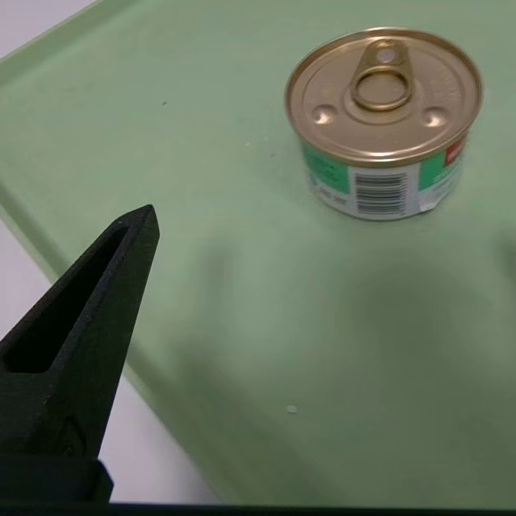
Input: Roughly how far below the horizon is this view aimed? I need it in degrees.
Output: 56
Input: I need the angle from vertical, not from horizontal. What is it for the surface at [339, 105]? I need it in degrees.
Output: 86
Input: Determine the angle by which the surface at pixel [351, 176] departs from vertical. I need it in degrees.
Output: 2
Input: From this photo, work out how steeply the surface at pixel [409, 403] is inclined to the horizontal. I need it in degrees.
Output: 0
